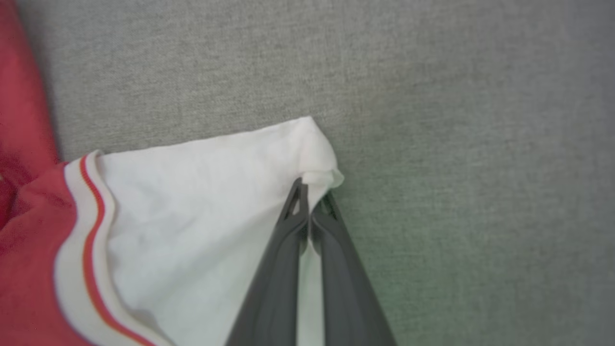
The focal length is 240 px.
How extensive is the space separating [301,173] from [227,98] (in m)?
0.047

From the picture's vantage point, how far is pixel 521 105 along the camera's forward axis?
93mm

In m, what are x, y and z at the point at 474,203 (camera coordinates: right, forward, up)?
(0.069, 0.094, -0.014)

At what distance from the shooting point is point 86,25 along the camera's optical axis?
4.52 inches

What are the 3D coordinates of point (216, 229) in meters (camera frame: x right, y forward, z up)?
(-0.040, 0.106, -0.027)

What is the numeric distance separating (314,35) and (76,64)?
12.2 cm

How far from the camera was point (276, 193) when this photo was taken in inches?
3.99

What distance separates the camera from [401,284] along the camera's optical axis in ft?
0.318

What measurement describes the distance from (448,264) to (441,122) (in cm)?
5.9

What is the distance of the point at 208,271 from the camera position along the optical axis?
0.108 meters

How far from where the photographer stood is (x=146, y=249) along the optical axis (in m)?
0.110

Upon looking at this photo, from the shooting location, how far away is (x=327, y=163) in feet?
0.313

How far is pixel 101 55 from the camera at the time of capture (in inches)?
4.42

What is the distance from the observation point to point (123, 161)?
10.8cm

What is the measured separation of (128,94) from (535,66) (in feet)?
0.594

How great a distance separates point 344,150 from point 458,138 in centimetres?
4.7

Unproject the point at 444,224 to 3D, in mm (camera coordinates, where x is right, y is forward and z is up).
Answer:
(57, 95, -23)

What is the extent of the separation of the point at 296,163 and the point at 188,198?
52 mm
